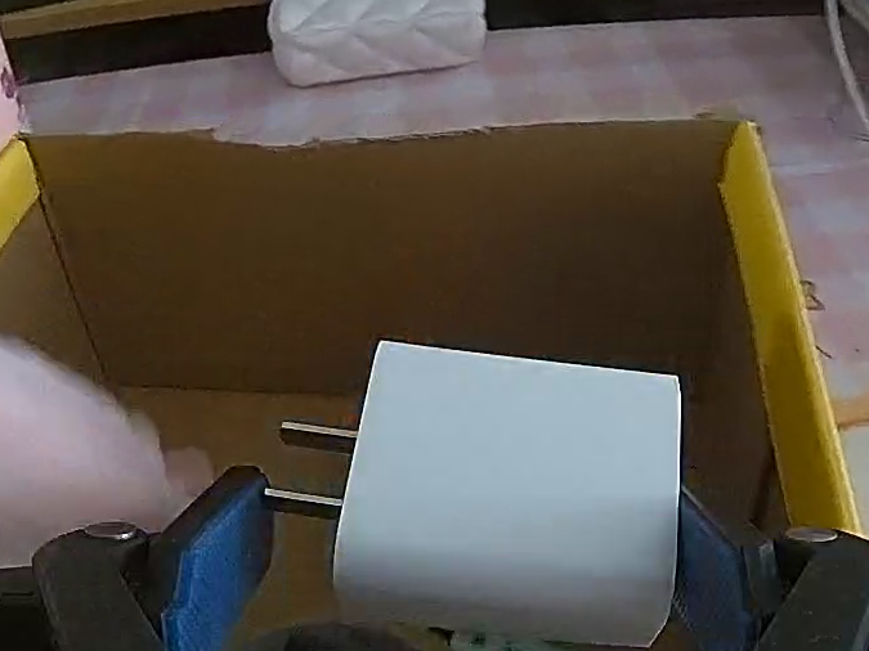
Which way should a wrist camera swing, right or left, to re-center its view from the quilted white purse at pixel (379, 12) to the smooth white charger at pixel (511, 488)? right
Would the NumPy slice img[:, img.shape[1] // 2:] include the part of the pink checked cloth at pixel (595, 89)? yes
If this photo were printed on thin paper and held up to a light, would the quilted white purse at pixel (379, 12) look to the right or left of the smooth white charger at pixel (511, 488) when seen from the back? right
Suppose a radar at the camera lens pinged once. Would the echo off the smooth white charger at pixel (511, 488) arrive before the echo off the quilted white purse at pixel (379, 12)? yes
